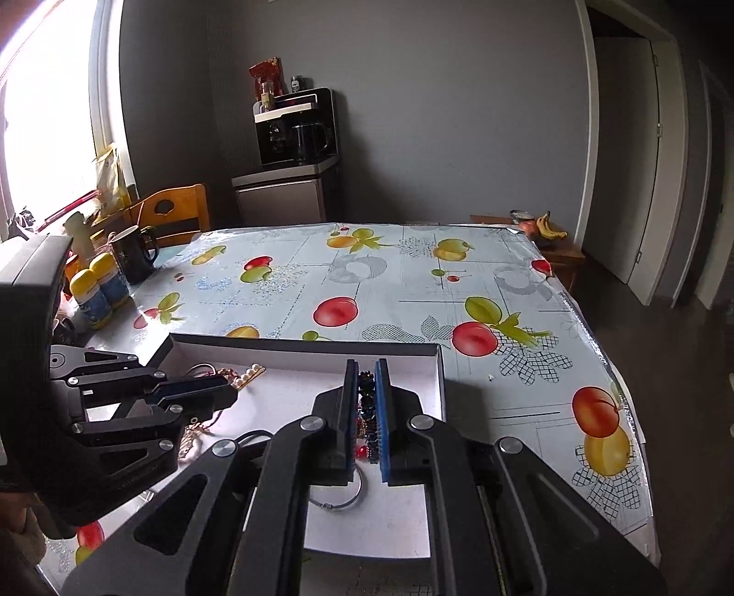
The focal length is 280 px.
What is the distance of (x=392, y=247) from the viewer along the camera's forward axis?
1.570 feet

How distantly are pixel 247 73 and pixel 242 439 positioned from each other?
1605 millimetres

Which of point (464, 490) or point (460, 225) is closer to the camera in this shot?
point (464, 490)

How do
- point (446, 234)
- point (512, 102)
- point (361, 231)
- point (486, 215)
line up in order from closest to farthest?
point (446, 234)
point (361, 231)
point (512, 102)
point (486, 215)

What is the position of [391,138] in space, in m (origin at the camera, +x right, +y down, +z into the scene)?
(0.128, -0.755, 1.153)

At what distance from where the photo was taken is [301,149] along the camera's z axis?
1101mm

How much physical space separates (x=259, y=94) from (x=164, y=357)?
4.416 ft

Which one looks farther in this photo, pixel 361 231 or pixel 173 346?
pixel 361 231

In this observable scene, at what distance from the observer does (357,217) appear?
140.9 centimetres

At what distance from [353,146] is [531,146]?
0.865 m

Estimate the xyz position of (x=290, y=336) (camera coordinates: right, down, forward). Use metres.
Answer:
(-0.083, 0.040, 0.315)

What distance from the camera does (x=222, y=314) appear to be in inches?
14.26

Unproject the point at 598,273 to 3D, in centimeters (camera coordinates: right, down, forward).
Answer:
(183.2, -21.9, 163.0)

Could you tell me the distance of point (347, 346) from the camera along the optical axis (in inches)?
9.59

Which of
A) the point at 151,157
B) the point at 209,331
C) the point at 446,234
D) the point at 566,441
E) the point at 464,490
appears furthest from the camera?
the point at 151,157

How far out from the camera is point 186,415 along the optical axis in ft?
0.422

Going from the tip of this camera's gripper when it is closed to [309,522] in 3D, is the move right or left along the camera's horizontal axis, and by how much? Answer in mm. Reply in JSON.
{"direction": "left", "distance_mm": 38}

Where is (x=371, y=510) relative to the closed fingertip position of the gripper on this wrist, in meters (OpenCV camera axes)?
(0.005, 0.108, 0.026)

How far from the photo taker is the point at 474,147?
109.9cm

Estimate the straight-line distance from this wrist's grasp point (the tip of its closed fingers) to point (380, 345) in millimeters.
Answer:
110

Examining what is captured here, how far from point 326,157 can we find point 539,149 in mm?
1018

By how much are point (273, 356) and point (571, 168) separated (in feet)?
5.056

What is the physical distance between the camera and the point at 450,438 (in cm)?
7.2

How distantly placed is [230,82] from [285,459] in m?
1.698

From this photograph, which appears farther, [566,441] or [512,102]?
[512,102]

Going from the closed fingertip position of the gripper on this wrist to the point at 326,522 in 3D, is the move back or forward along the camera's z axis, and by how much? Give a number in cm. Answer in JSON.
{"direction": "forward", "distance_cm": 2.0}

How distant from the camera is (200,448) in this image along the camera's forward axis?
195 mm
